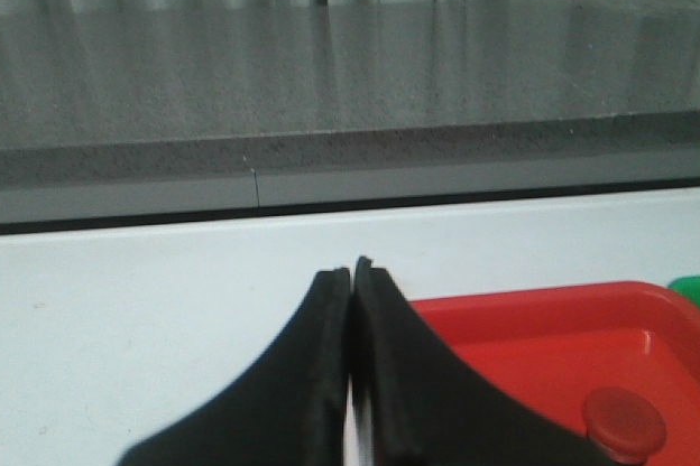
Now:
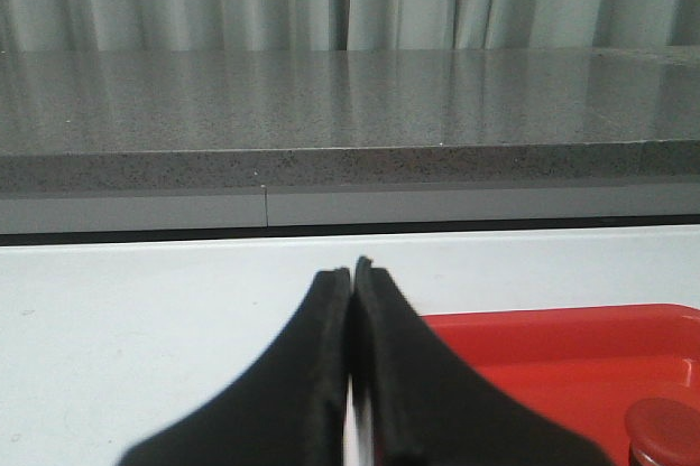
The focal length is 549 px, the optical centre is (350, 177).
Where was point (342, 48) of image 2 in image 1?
[323, 2]
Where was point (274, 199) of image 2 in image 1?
[264, 182]
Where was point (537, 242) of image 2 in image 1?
[514, 213]
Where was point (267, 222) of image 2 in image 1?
[258, 203]
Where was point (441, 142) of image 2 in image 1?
[422, 122]
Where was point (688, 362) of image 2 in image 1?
[647, 334]
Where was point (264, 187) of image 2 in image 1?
[253, 171]
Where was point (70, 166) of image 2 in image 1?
[62, 159]
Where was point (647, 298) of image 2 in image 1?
[613, 268]
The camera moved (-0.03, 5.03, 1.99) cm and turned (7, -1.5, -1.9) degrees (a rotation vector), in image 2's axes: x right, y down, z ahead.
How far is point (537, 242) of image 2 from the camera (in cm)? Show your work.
Same point in image 1: (514, 213)
Lens distortion: small
Without the rotation = (514, 213) rotated by (-7, 1.5, 1.9) degrees = (530, 288)
Disparity in y = 288 - 242 = 46 px
Pixels from centre = 288 - 177 = 111 px
Depth = (focal length * move down - pixels from centre * move ahead) / disparity = (549 * 5.03 - 111 * 1.99) / 46 = (2761.47 - 220.89) / 46 = 2540.58 / 46 = 55.2 cm
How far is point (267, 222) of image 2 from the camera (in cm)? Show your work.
Same point in image 1: (258, 203)
Lens distortion: small
Without the rotation = (258, 203) rotated by (-7, 1.5, 1.9) degrees = (270, 268)
Disparity in y = 268 - 222 = 46 px
Pixels from centre = 268 - 177 = 91 px
Depth = (focal length * move down - pixels from centre * move ahead) / disparity = (549 * 5.03 - 91 * 1.99) / 46 = (2761.47 - 181.09) / 46 = 2580.38 / 46 = 56.1 cm
